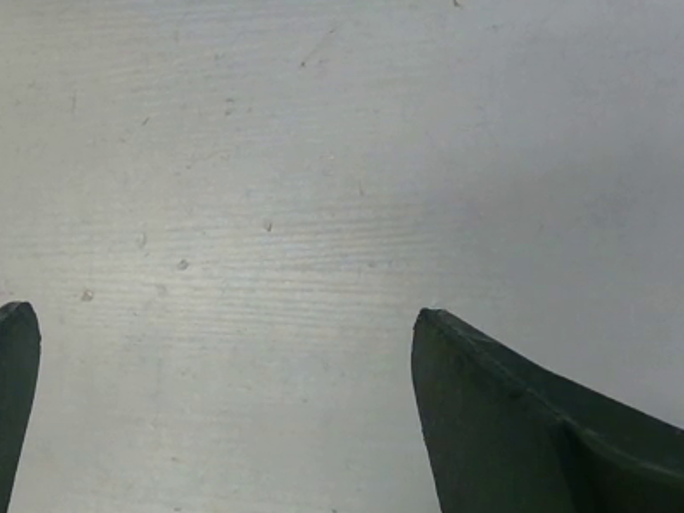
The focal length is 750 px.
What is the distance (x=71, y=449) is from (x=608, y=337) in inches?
8.16

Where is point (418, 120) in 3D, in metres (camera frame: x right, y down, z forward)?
(0.029, -0.053, 0.297)

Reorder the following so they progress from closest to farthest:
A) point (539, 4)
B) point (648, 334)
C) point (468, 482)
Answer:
point (468, 482) → point (648, 334) → point (539, 4)

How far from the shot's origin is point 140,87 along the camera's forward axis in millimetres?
312

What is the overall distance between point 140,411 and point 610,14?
0.24 meters

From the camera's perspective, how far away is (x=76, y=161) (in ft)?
1.02

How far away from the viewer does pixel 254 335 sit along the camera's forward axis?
291 mm

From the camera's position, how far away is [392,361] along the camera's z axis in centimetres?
28.5

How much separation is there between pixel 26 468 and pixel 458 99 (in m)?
0.23

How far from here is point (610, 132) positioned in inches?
11.37

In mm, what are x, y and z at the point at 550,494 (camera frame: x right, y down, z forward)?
(23, 27, 91)

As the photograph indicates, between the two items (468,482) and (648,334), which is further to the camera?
(648,334)

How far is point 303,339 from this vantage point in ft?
0.95

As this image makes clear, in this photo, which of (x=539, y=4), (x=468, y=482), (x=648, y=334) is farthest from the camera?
(x=539, y=4)

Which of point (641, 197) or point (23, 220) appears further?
point (23, 220)

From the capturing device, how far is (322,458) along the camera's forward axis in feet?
0.93

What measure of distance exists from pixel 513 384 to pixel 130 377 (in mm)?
220

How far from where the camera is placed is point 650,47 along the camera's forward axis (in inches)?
11.50

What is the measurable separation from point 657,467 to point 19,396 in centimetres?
10.4

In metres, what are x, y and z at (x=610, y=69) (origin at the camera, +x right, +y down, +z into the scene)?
(0.099, -0.070, 0.292)

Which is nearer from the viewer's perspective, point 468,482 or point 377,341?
point 468,482

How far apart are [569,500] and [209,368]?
0.22 m

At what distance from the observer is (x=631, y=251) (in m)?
0.28
